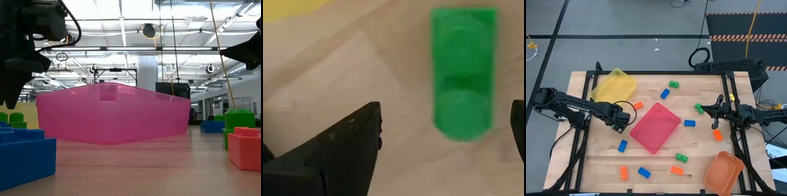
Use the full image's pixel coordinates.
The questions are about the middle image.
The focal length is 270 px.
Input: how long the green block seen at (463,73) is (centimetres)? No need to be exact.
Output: approx. 6cm
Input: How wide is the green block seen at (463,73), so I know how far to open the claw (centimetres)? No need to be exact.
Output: approx. 3cm
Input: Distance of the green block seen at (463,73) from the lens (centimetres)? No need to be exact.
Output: approx. 11cm
